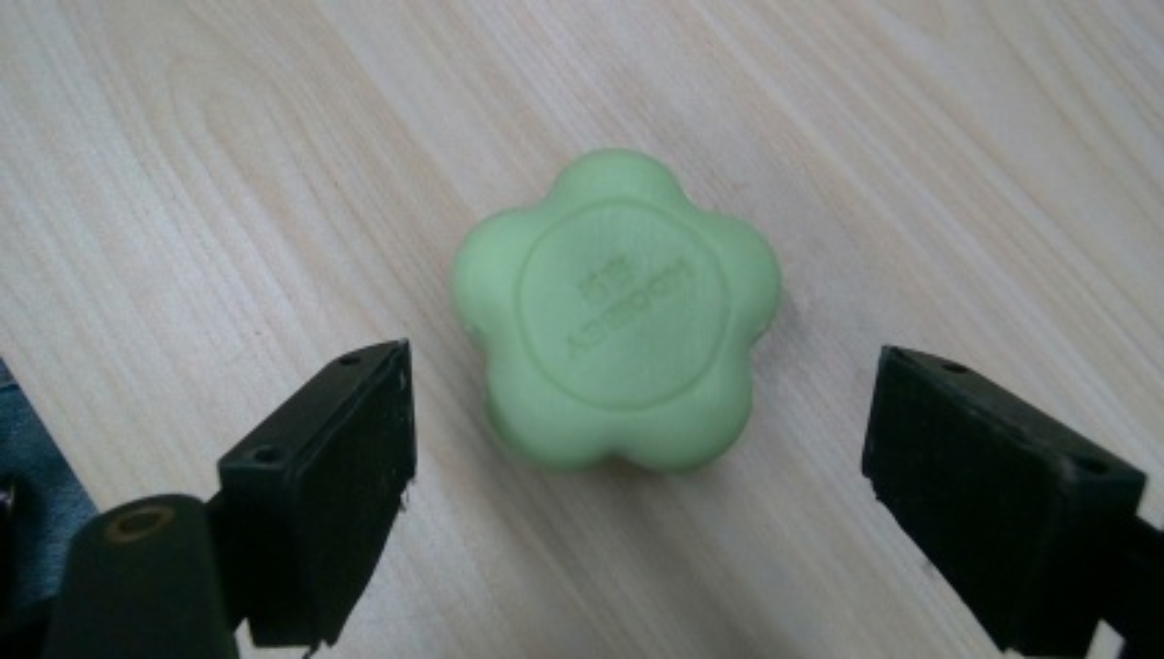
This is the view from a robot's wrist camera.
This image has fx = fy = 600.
The green soap at (616, 284) is at a depth of 10.8 centimetres.
The true width of the green soap at (616, 284) is 6.0 centimetres.
